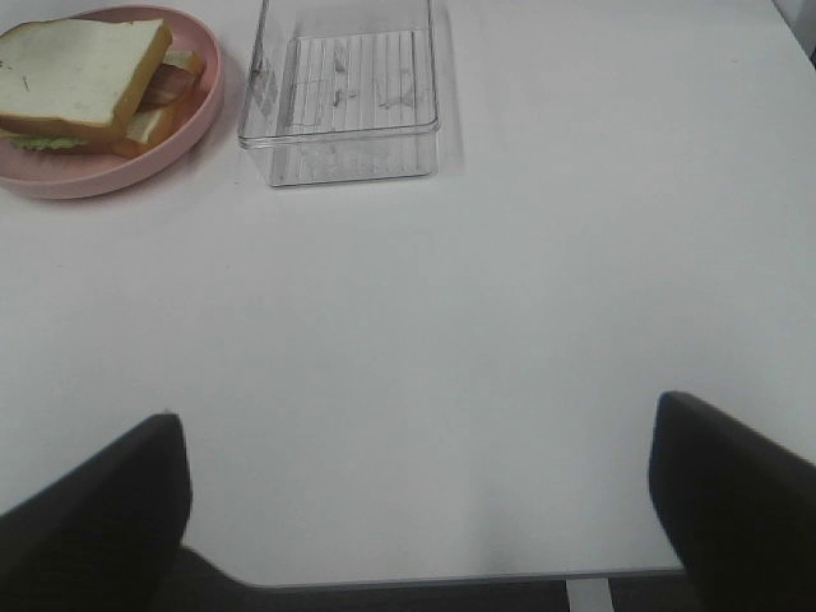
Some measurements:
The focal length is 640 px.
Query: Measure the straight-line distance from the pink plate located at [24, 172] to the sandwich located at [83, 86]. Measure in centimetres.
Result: 7.6
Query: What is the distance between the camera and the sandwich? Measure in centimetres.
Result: 45.5
